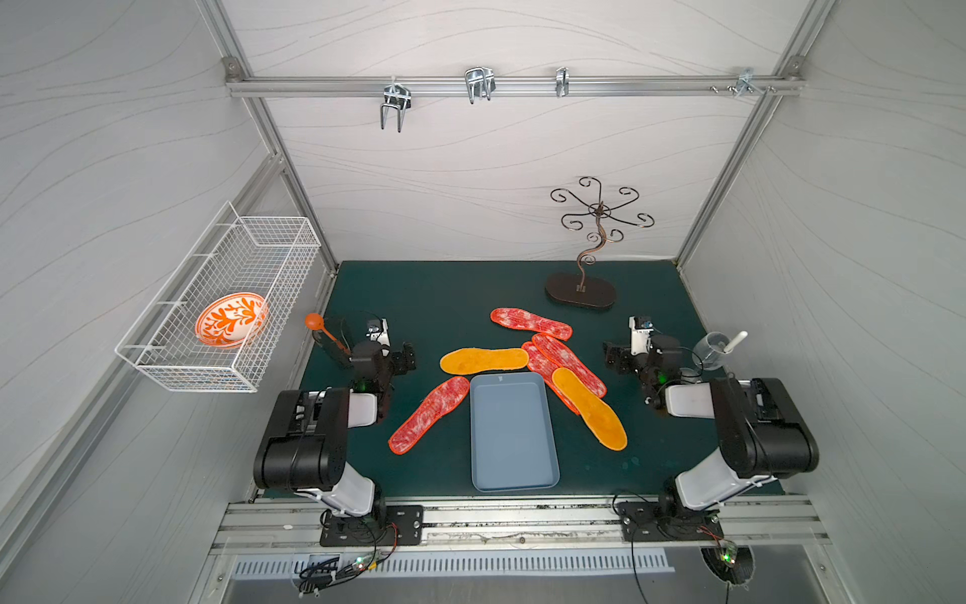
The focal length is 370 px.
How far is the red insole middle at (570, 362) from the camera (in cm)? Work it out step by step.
Edges: (532, 334), (607, 389)
Real size ≈ 24.3 cm
Size in pixels = sqrt((607 - 532)^2 + (389 - 334)^2) = 93 px
Depth = focal length * real size / size in pixels = 370 * 24.3 / 93 = 96.7 cm
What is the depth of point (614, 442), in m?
0.86
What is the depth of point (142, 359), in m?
0.56
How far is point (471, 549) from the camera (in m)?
0.73
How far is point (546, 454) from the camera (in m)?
0.85
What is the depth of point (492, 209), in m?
1.14
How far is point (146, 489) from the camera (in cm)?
59.7
